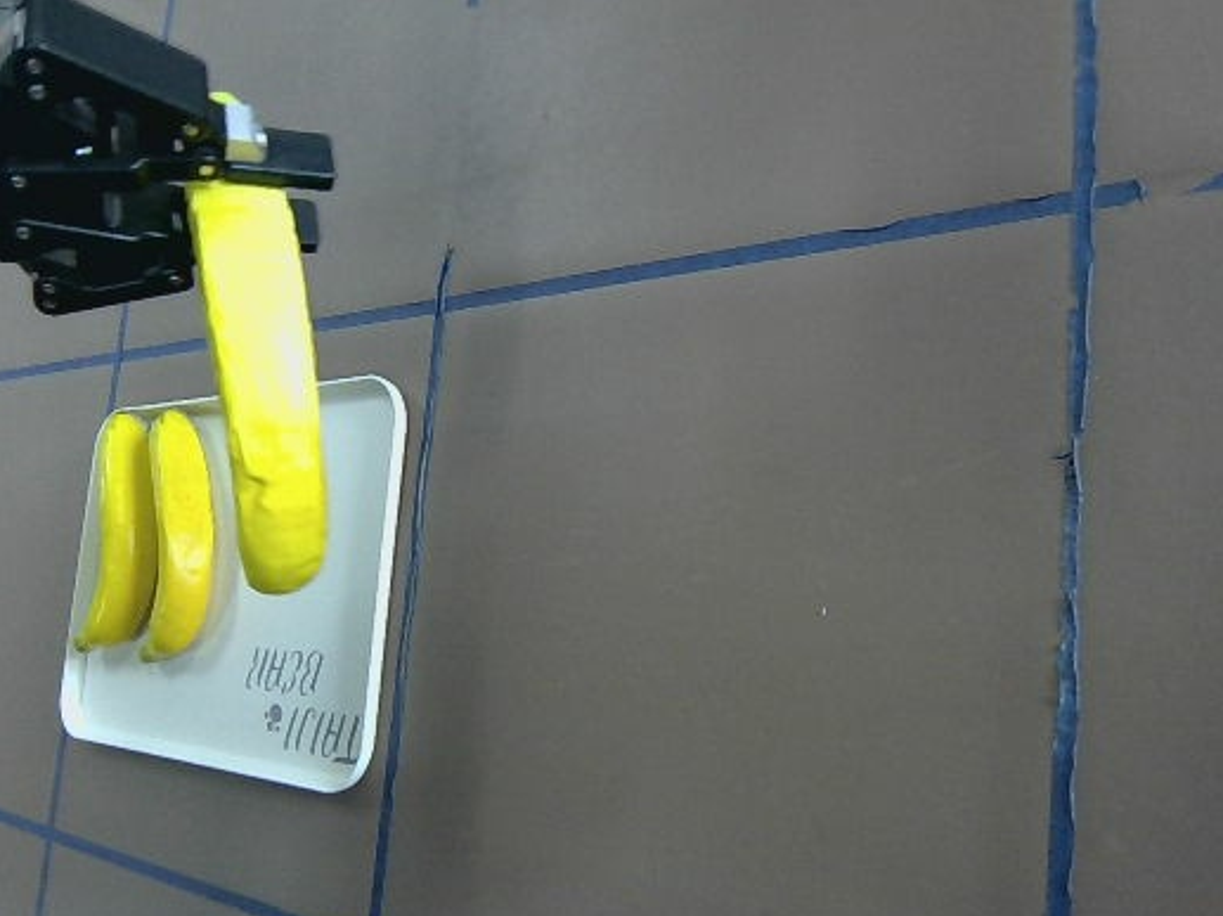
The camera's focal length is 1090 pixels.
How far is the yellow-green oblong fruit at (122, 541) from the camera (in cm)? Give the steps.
True size ≈ 17.9 cm
Edges: (110, 645), (137, 417)
Apparent size = √((137 − 110)² + (645 − 417)²) = 230 px
Depth = focal length × true size ÷ apparent size = 1090 × 17.9 ÷ 230 = 84.8 cm
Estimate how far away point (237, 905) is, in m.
0.731
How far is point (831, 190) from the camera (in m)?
0.546
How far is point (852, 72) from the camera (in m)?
0.549
